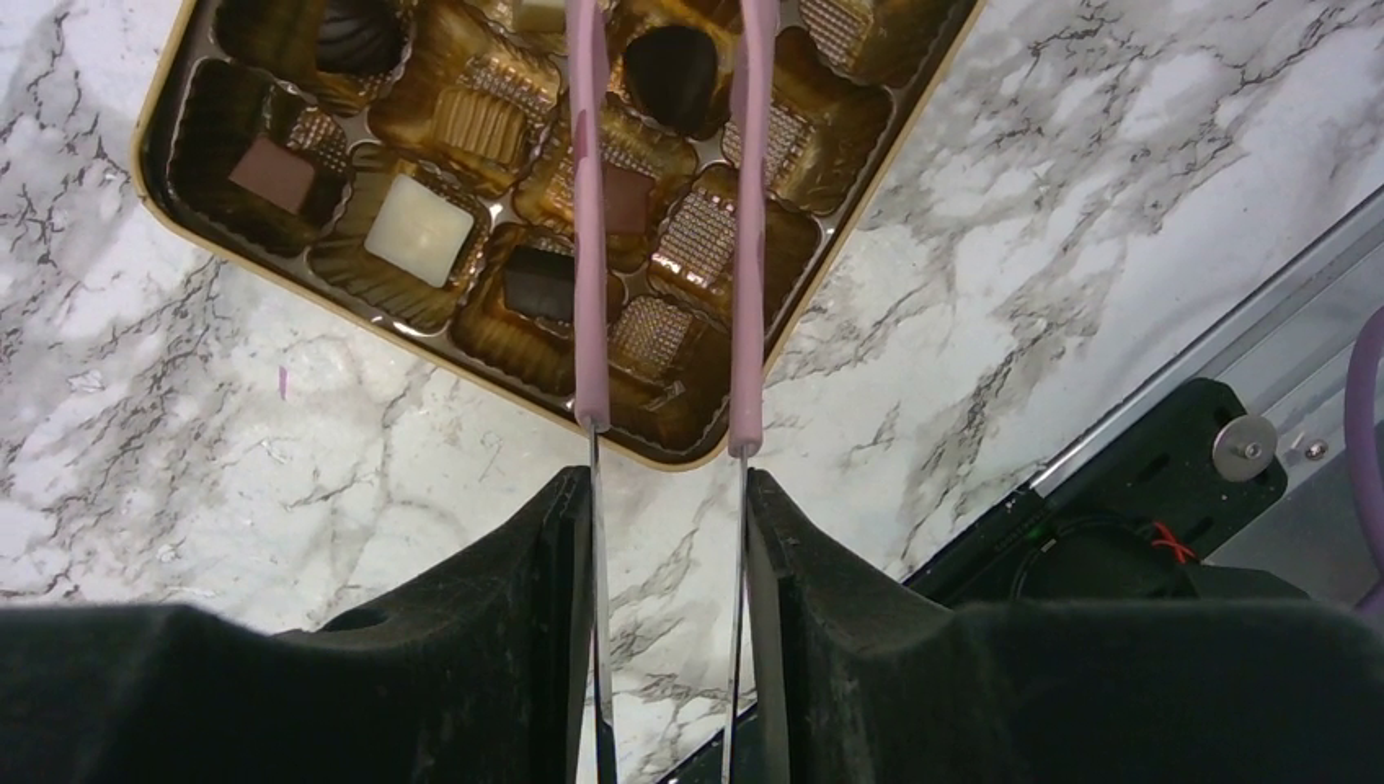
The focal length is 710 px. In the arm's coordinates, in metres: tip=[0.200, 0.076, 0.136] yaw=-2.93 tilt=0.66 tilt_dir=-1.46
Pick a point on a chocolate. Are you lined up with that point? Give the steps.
Chocolate: pixel (358, 31)
Where the gripper would land if lowered vertically: (658, 381)
Error right in the picture ~ -0.086 m
Error up in the picture ~ 0.113 m
Picture right, in the arm's axes = (cos(yaw), sin(yaw)) = (cos(-2.93), sin(-2.93)) = (-0.978, -0.210)
Picture up, in the arm's axes = (-sin(yaw), cos(yaw)) = (0.210, -0.978)
Move = error right * picture right + error up * picture up = -0.086 * (-0.978, -0.210) + 0.113 * (0.210, -0.978) = (0.108, -0.092) m
Target = tip + move = (0.200, 0.076) + (0.108, -0.092) = (0.308, -0.016) m
Distance to move = sqrt(0.108**2 + (-0.092)**2) = 0.142 m
Lined up (within 0.02 m)? 0.142 >= 0.02, so no
